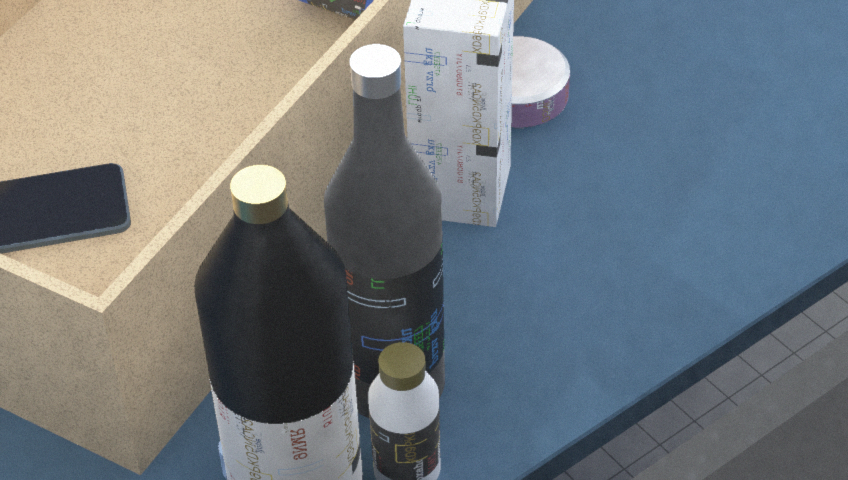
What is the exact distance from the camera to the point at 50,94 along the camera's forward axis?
144.5 cm

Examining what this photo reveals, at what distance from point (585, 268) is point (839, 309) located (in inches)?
37.65

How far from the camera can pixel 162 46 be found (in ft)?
4.88

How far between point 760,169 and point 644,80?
0.14 meters

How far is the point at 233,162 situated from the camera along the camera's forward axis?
1140 millimetres

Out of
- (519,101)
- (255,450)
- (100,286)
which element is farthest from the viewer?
(519,101)

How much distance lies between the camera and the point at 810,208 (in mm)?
1337

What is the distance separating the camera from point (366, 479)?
3.823ft

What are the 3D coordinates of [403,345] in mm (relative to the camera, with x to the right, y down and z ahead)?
(-13, 68, 1097)

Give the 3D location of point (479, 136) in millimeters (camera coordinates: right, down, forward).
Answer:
(41, -77, 1262)

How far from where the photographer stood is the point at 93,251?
131.6 cm

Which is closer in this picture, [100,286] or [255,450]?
[255,450]

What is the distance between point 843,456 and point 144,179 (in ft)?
2.27

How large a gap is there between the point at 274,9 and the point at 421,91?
1.059 ft

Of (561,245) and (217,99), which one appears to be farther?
(217,99)

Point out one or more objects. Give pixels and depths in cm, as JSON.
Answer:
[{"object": "box", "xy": [461, 100], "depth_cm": 124.0}]

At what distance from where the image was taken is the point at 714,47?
58.05 inches

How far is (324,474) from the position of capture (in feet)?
3.46
